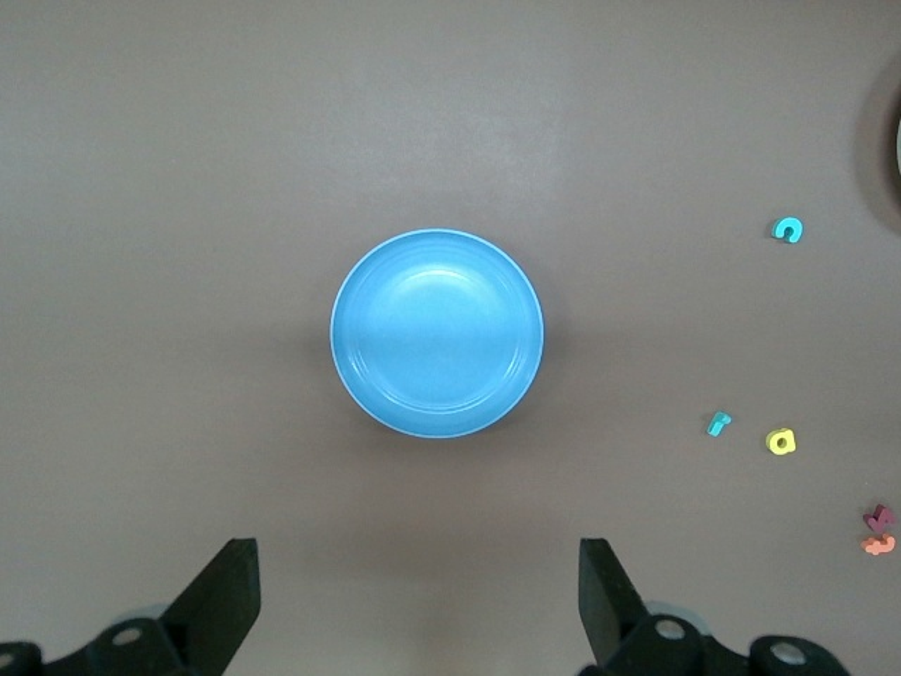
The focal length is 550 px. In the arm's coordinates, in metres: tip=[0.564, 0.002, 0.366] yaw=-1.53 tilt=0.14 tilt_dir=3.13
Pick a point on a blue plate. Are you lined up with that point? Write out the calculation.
Blue plate: pixel (437, 334)
Where the gripper would land: (446, 320)
Gap right in the picture ≈ -0.009 m
Gap up in the picture ≈ -0.014 m
Picture right, in the arm's axes = (cos(yaw), sin(yaw)) = (cos(-1.53), sin(-1.53)) = (0.041, -0.999)
Picture up, in the arm's axes = (-sin(yaw), cos(yaw)) = (0.999, 0.041)
Move = gap right × picture right + gap up × picture up = -0.009 × (0.041, -0.999) + (-0.014) × (0.999, 0.041) = (-0.014, 0.008) m
New position = tip + move = (0.564, 0.002) + (-0.014, 0.008) = (0.550, 0.010) m
Length of the move = √((-0.014)² + 0.008²) = 0.016 m
Lined up (within 0.02 m)? 0.016 < 0.02, so yes
